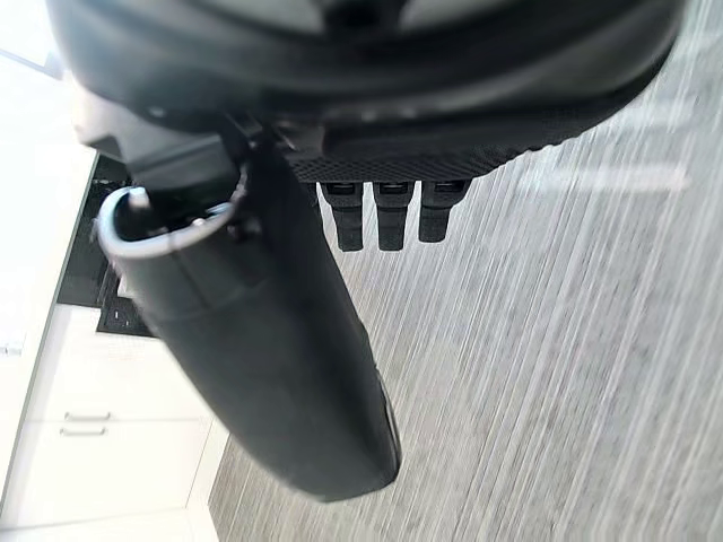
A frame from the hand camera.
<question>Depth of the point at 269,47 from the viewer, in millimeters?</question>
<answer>Around 44 millimeters</answer>
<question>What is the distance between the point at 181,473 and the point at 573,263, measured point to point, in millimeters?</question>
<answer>Around 1648 millimeters</answer>
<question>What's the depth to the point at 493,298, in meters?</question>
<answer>Around 0.75 meters</answer>
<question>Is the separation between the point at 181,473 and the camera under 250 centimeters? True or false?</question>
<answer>True</answer>
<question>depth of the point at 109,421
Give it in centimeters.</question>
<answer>Around 125 centimeters</answer>
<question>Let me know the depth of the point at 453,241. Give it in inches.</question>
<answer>Around 34 inches</answer>
